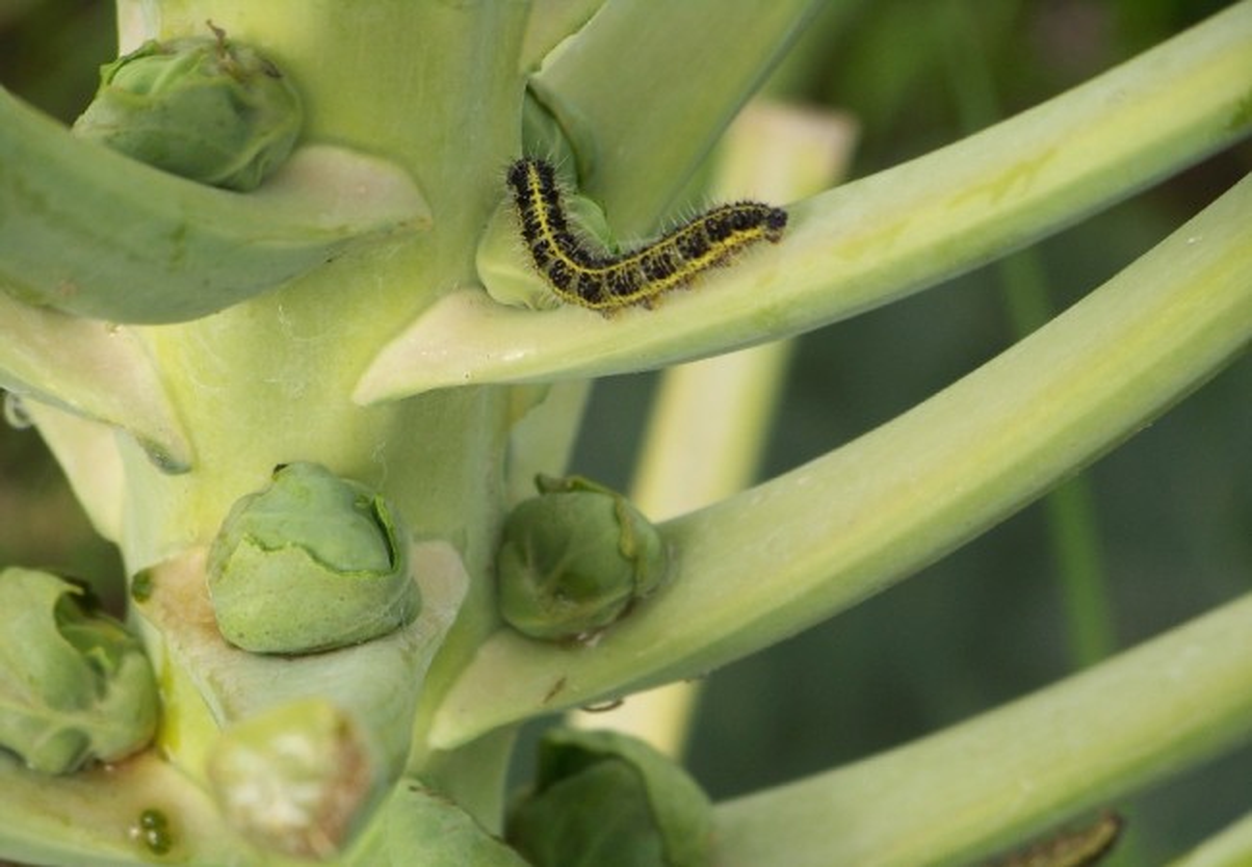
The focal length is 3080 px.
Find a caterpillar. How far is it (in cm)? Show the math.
Position in the image: (638, 262)
Opposite edges: (522, 239), (777, 241)
Size in the image = sqrt((777 - 522)**2 + (241 - 239)**2) = 255 px
Actual size ~ 3.1 cm
Depth = focal length * actual size / size in the image = 3080 * 3.1 / 255 = 37.4 cm
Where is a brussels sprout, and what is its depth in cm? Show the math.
Position in the image: (197, 110)
Opposite edges: (97, 97), (299, 124)
Size in the image = sqrt((299 - 97)**2 + (124 - 97)**2) = 204 px
Actual size ~ 2.3 cm
Depth = focal length * actual size / size in the image = 3080 * 2.3 / 204 = 34.7 cm
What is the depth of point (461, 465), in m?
0.397
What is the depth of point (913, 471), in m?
0.382
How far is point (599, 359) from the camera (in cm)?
35.7
